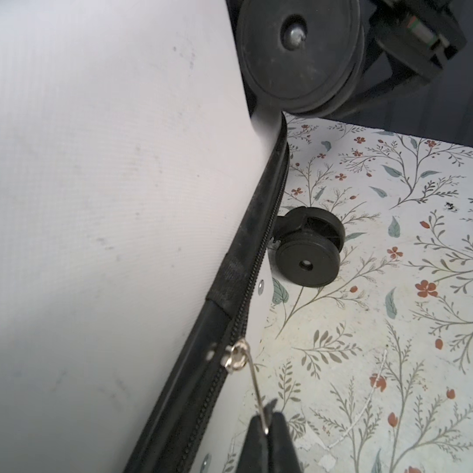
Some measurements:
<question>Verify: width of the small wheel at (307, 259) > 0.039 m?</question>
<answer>Yes.</answer>
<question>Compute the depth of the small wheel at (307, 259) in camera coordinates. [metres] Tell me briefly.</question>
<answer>Looks like 0.256 m.</answer>
